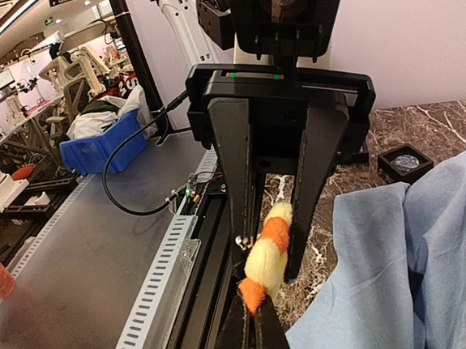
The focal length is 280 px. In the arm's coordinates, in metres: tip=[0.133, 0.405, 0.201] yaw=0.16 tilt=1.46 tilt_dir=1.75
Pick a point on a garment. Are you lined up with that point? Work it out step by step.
Garment: pixel (446, 227)
Spot straight below the gripper: (253, 305)
Offset right in the image ~ 0.151 m
Offset up in the image ~ 0.085 m
Image right, in the arm's axes = (cos(yaw), sin(yaw)) = (cos(0.16), sin(0.16)) = (0.987, 0.159)
Image up, in the arm's axes = (-sin(yaw), cos(yaw)) = (-0.159, 0.987)
Move = offset right * image right + offset up * image up = 0.151 * (0.987, 0.159) + 0.085 * (-0.159, 0.987) = (0.136, 0.108) m
New position = tip + move = (0.133, 0.405) + (0.136, 0.108) = (0.269, 0.513) m
Distance to move = sqrt(0.136**2 + 0.108**2) = 0.174 m
Lined up (within 0.02 m)? 0.174 >= 0.02, so no
